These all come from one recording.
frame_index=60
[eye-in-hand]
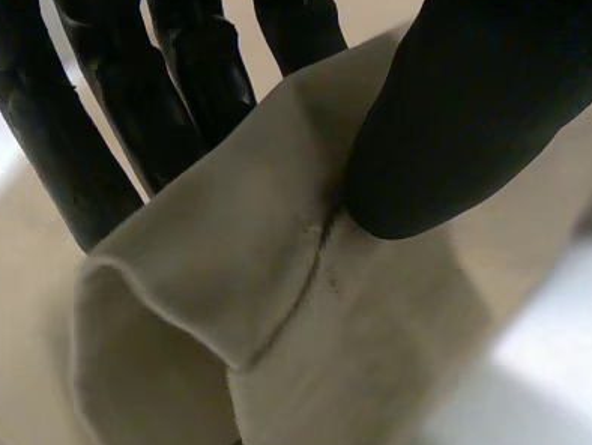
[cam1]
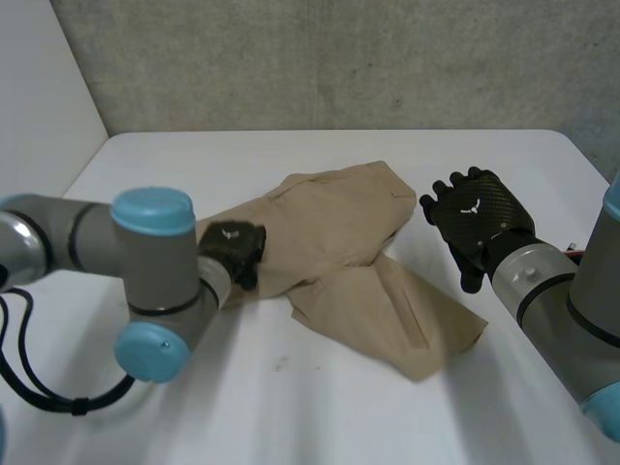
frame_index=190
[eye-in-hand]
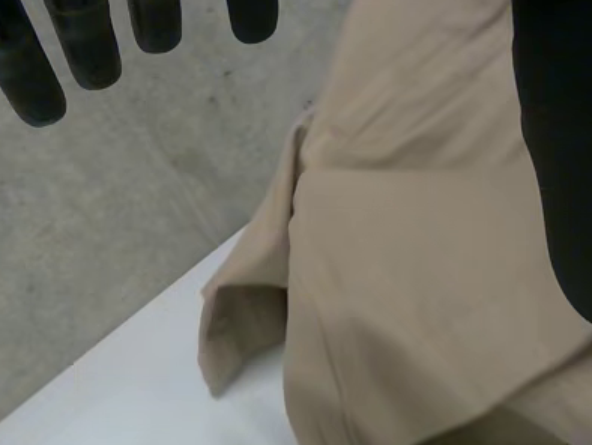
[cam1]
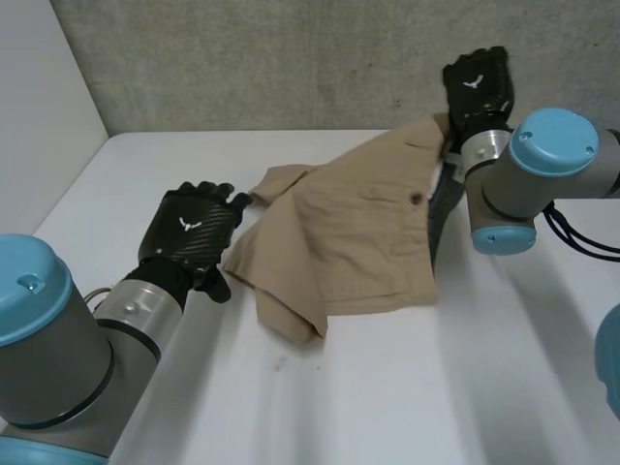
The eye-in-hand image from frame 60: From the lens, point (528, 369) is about 29.1 cm away.
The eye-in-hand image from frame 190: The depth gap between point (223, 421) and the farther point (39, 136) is 17.7 cm.
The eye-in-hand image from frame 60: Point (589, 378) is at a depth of 28.4 cm.
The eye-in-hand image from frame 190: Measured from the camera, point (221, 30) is 72.7 cm away.
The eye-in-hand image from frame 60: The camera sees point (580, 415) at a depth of 27.0 cm.
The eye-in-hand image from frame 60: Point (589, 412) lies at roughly 27.0 cm from the camera.
